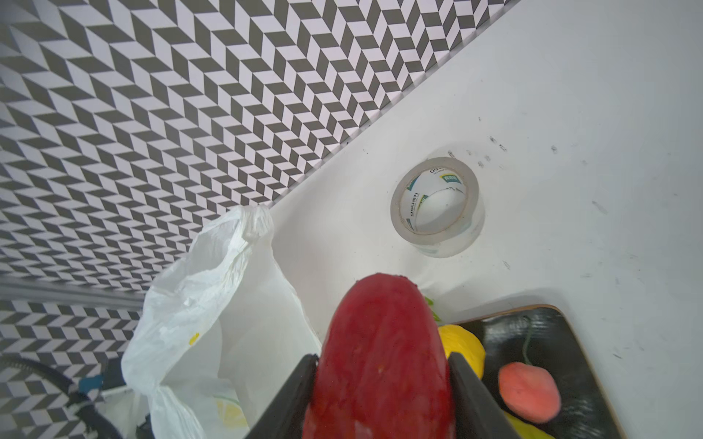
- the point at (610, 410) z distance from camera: 18 cm
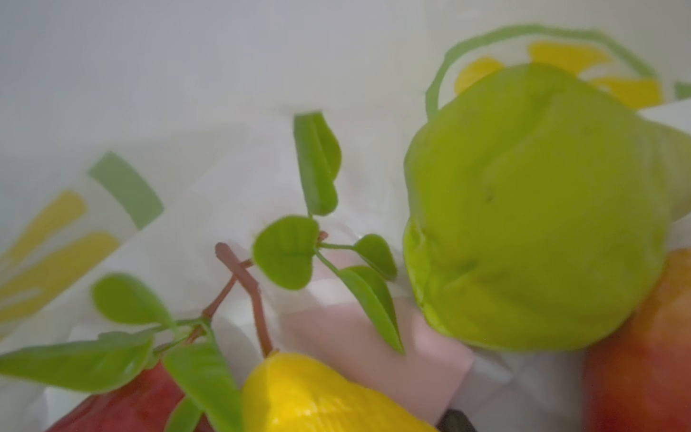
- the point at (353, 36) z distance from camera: 19 cm
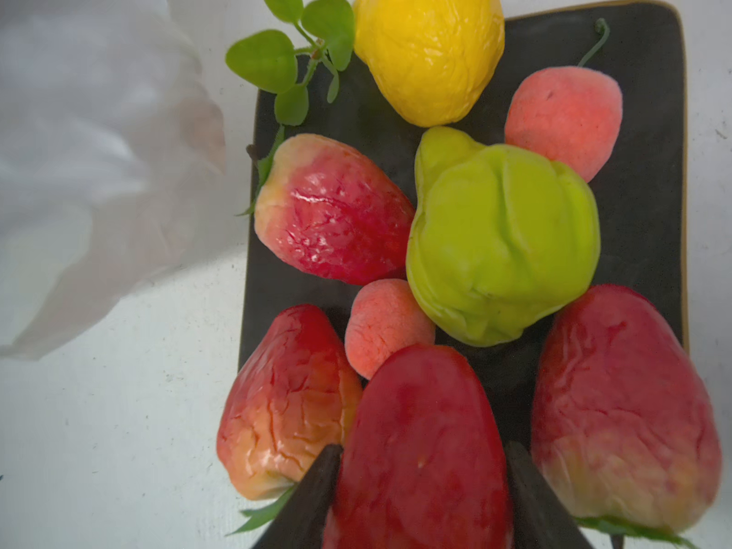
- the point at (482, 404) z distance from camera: 8 cm
